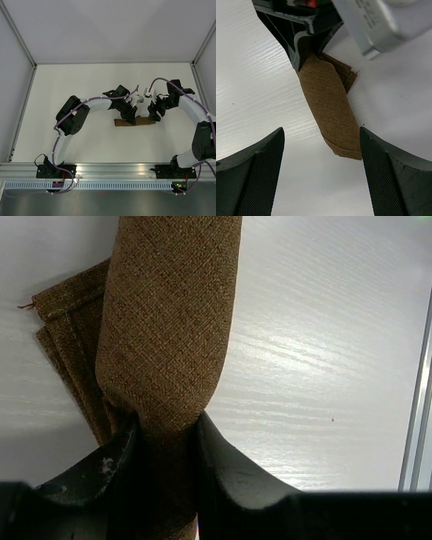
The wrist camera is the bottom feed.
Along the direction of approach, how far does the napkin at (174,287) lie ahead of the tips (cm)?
1.7 centimetres
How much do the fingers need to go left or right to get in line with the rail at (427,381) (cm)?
right by 20.0 centimetres
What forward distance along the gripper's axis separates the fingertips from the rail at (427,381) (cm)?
9.2 centimetres
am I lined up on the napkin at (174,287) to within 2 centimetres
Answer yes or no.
no
